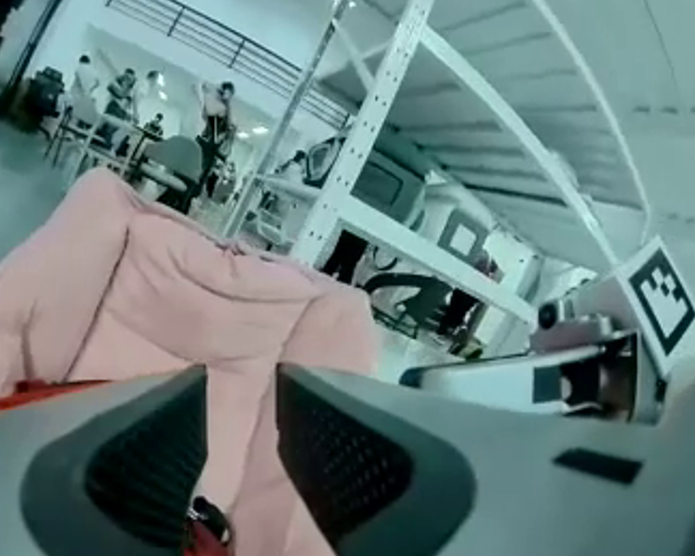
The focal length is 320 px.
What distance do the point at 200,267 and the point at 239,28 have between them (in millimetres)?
6193

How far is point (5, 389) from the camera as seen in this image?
25.6 cm

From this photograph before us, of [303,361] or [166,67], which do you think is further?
[166,67]

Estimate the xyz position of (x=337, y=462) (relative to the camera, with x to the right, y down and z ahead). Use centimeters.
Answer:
(0.0, 5.3, 9.3)

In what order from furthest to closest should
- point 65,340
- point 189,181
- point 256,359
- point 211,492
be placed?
point 189,181 → point 256,359 → point 211,492 → point 65,340

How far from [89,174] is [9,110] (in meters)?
4.589

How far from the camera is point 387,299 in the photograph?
2.022 m

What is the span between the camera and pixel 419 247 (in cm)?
76.3

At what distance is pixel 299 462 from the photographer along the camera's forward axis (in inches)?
4.41

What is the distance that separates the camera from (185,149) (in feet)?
6.419

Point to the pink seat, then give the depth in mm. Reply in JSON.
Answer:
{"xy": [127, 297], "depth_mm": 463}

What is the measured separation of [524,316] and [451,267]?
0.496 meters

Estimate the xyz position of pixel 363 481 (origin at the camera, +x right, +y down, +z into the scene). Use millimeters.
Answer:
(7, 53, 84)

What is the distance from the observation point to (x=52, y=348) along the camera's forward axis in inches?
13.71

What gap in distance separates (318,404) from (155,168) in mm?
2459

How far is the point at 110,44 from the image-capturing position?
337.3 centimetres

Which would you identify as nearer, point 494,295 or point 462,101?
point 462,101

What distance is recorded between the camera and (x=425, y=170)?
89.1cm
